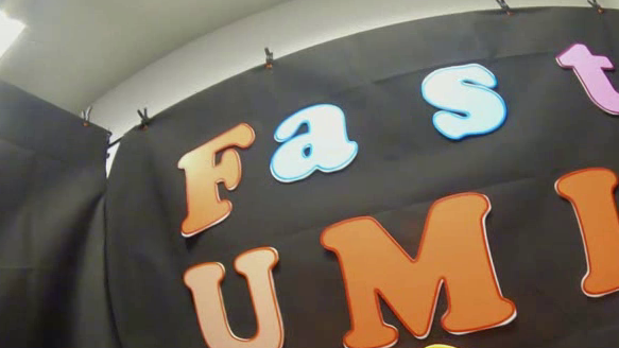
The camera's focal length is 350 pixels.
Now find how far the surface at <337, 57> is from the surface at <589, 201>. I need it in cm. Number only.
95.4
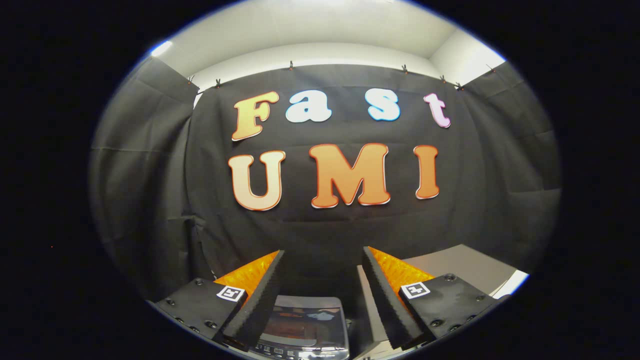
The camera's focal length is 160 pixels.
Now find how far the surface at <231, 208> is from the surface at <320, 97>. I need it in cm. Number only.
92.3
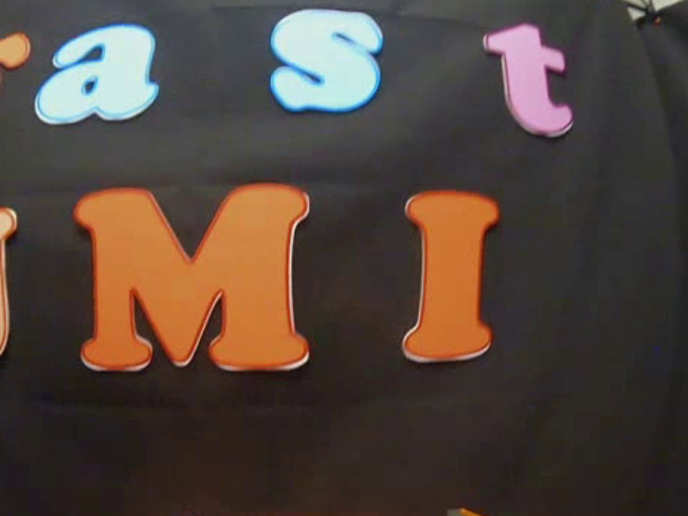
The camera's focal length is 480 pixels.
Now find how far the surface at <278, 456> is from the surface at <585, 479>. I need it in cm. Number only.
70.4
